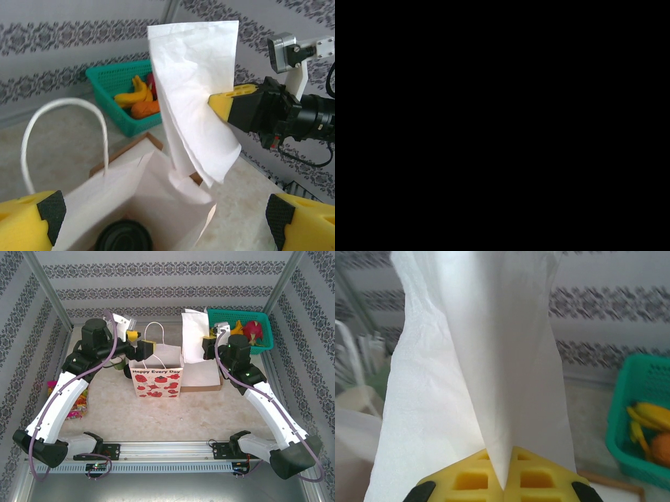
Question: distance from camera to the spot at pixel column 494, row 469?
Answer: Roughly 6.9 centimeters

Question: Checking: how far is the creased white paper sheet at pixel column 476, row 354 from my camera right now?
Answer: Roughly 7.4 centimeters

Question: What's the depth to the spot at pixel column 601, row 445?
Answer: Roughly 42.8 centimeters

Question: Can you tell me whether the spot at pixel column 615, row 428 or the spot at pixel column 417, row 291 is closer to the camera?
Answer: The spot at pixel column 417, row 291

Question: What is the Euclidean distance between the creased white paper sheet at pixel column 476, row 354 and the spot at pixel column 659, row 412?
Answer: Roughly 41.7 centimeters

